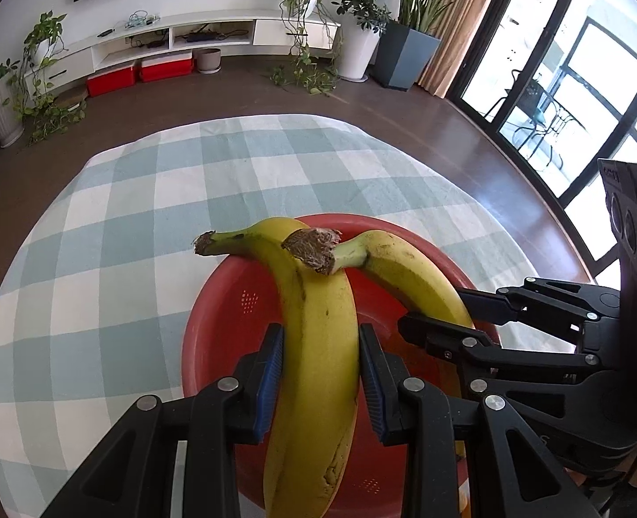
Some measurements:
How far is point (267, 108) from me, looking through this camera?
1.244 m
Nearer to camera: point (146, 356), or point (163, 108)?
Point (146, 356)
Please determine how far apart point (267, 108) and point (249, 64) are.
0.703 m
Distance of point (192, 179) from the lens?
0.254 m
Guess how far point (336, 361) is from the lens.
0.097 m
How far into the scene is point (201, 108), counting from the camera?
1.151 m
